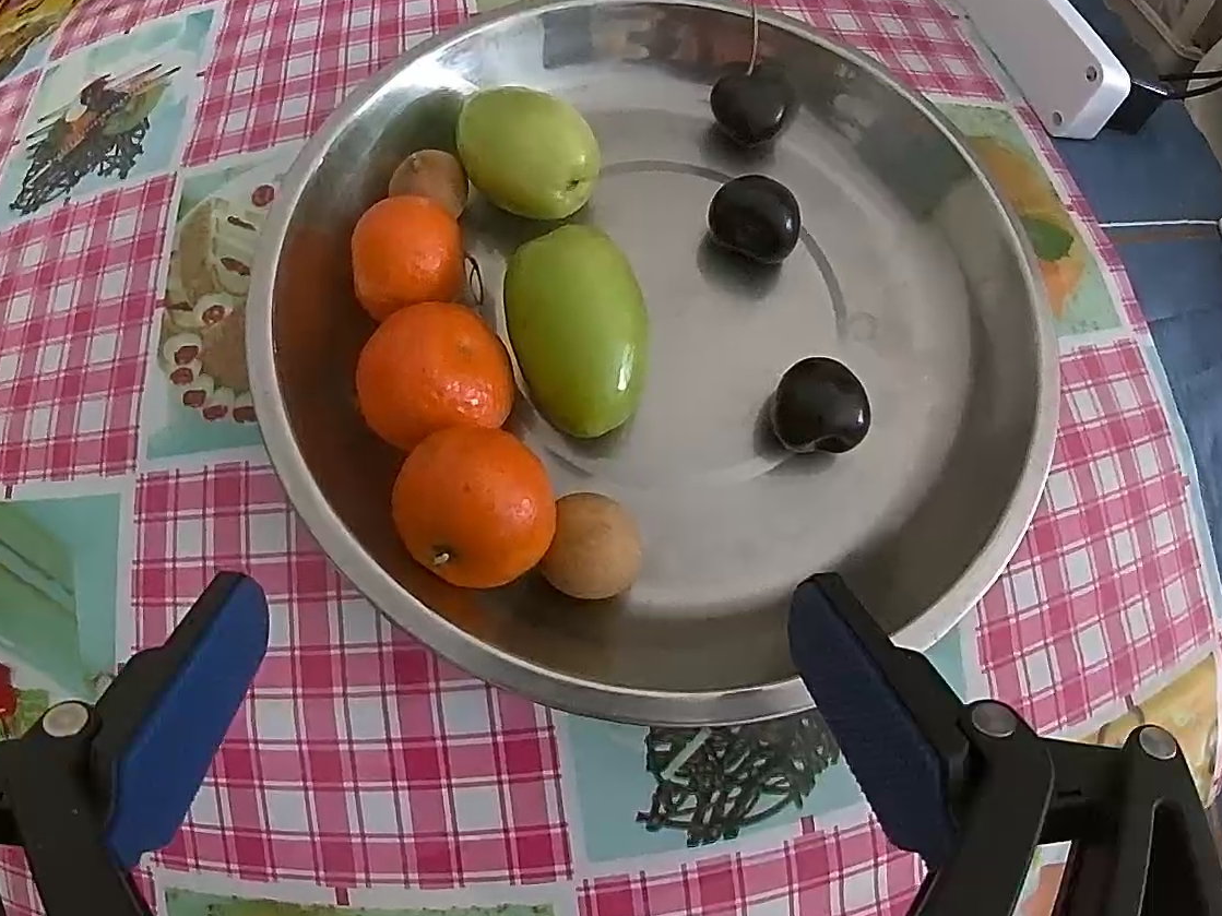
**Question:** Turning the image 90 degrees counterclockwise, in which half would the steel bowl at (x=911, y=281) land, bottom or top?
**Answer:** top

**Question:** Using top-left origin pixel coordinates, which of the orange at (x=474, y=502) or the green fruit at (x=571, y=296) has the maximum vertical coordinate?
**Answer:** the orange

